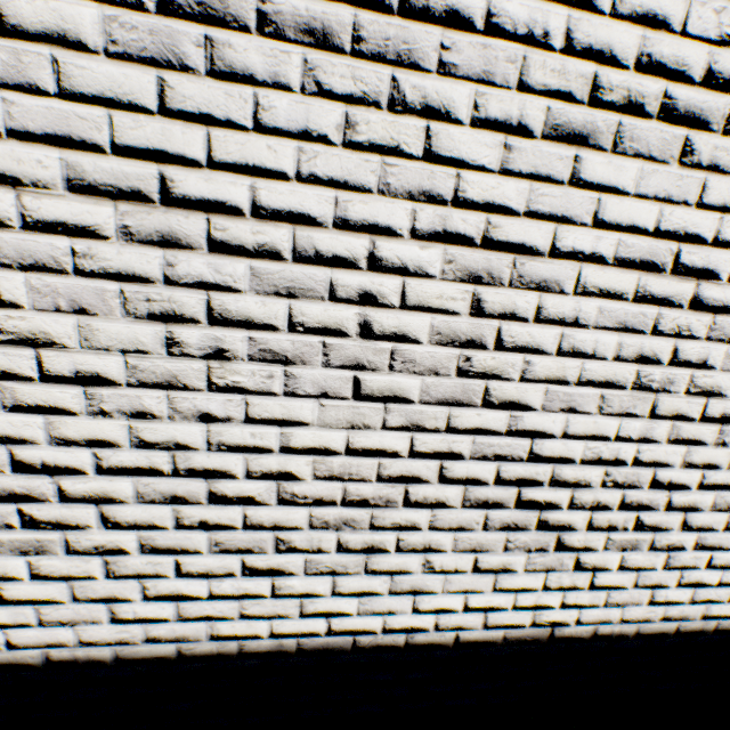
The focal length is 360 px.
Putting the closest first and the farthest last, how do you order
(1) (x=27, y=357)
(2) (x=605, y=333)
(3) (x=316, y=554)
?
(1) (x=27, y=357), (2) (x=605, y=333), (3) (x=316, y=554)

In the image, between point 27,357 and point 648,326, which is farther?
point 648,326

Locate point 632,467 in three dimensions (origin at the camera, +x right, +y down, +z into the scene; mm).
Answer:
(1191, 454, 1625)

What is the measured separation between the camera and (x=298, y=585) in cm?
157

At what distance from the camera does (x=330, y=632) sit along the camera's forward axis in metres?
1.67

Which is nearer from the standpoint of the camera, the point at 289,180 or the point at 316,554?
the point at 289,180

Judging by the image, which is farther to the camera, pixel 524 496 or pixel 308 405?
pixel 524 496

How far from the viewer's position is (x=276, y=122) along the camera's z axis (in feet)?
3.50

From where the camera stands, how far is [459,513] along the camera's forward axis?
157cm

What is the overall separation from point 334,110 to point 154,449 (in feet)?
4.17

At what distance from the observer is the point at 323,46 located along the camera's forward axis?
103 cm

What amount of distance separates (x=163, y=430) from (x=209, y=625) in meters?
0.93

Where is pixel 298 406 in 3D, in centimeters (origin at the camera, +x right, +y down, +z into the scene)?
(-24, 15, 133)

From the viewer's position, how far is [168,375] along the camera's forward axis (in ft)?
4.06

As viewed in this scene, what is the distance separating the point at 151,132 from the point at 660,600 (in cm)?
300

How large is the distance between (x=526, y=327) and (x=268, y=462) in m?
1.09

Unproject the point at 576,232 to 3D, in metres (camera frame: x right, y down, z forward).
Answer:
(0.74, -0.47, 1.28)

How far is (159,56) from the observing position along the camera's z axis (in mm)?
988

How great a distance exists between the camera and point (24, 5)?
36.3 inches

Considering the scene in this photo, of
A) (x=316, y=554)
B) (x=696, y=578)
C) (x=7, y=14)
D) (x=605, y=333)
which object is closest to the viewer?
(x=7, y=14)

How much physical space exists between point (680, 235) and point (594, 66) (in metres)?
0.66

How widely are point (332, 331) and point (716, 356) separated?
1.59 m

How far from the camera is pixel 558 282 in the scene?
4.35 ft
